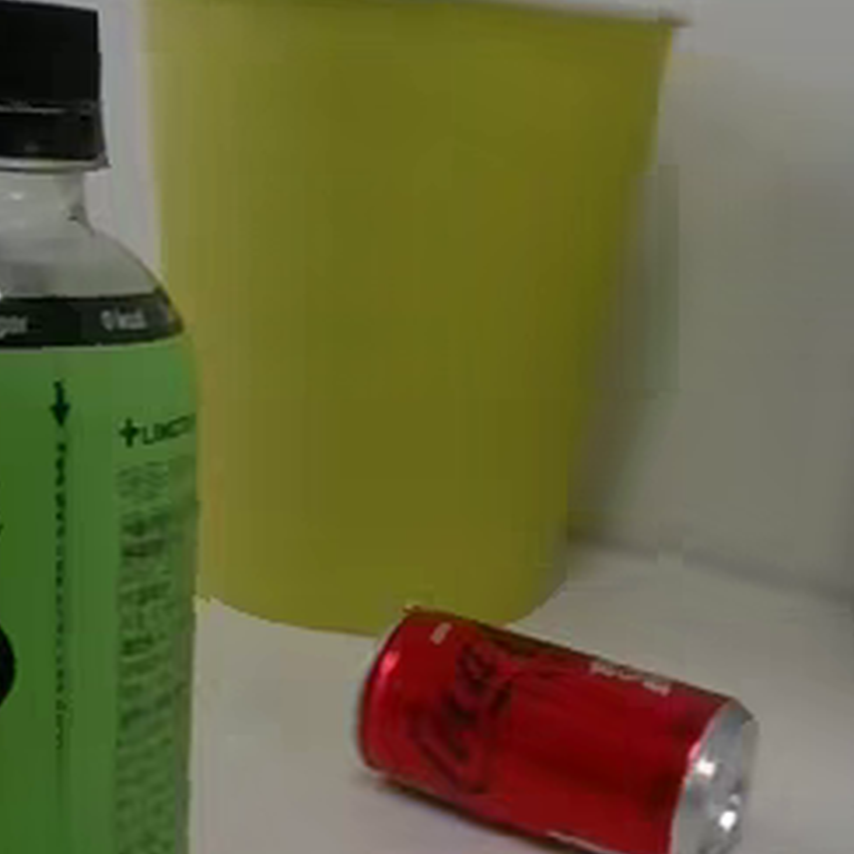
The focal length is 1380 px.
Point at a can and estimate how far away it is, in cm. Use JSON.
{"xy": [491, 726], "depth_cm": 37.9}
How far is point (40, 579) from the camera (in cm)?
20.8
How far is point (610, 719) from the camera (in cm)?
36.6
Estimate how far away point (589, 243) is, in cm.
49.1
